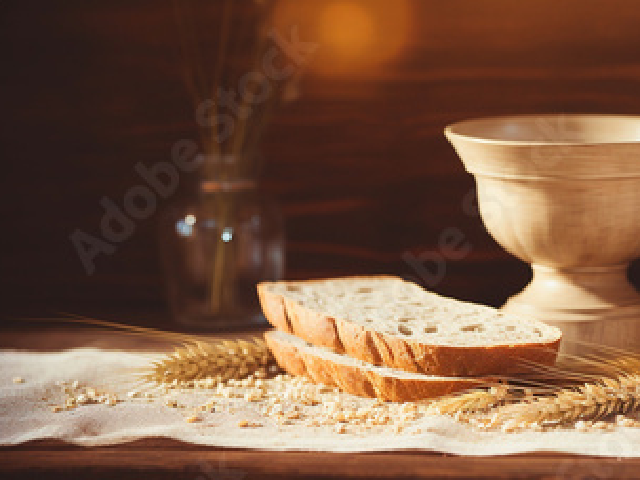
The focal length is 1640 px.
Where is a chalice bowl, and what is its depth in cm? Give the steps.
Pixel: (580, 211)
Opposite edges: (554, 114), (617, 348)
Size in the image = √((617 - 554)² + (348 - 114)²) = 242 px
True size ≈ 12.6 cm
Depth = focal length · true size / size in the image = 1640 · 12.6 / 242 = 85.4 cm
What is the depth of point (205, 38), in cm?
100.8
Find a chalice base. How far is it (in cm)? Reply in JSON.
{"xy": [590, 310], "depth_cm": 86.2}
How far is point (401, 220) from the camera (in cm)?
101.7
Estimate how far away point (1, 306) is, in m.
1.010
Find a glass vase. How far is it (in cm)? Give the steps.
Pixel: (222, 247)
Opposite edges: (209, 327), (236, 156)
Size in the image = √((236 - 209)² + (327 - 156)²) = 173 px
True size ≈ 10.0 cm
Depth = focal length · true size / size in the image = 1640 · 10.0 / 173 = 94.8 cm
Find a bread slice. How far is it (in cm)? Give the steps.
Pixel: (407, 327)
Opposite edges: (260, 297), (556, 352)
Size in the image = √((556 - 260)² + (352 - 297)²) = 301 px
True size ≈ 15.4 cm
Depth = focal length · true size / size in the image = 1640 · 15.4 / 301 = 83.9 cm
